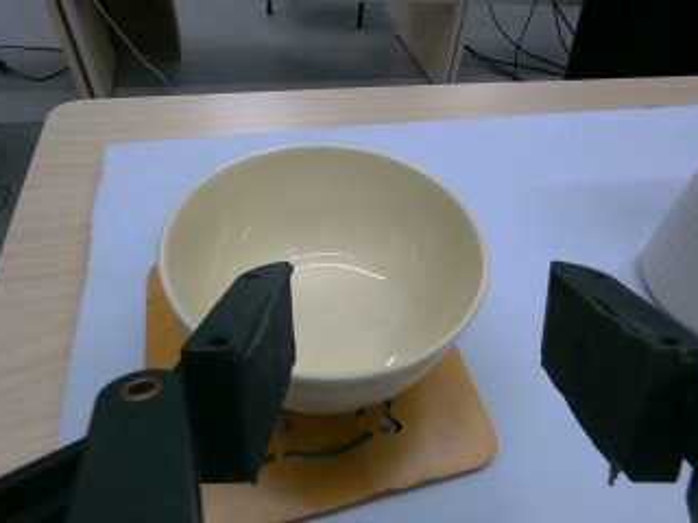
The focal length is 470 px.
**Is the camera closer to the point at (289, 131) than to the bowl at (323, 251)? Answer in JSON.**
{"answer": false}

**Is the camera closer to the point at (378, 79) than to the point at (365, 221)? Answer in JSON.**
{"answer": false}

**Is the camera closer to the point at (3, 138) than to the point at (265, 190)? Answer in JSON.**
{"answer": false}

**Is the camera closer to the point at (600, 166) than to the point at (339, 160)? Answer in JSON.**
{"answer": false}

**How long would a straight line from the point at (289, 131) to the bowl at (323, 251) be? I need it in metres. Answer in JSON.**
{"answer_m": 0.180}

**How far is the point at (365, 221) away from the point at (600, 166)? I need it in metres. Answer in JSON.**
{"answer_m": 0.222}

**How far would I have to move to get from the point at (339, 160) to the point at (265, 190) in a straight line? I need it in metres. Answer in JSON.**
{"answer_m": 0.037}

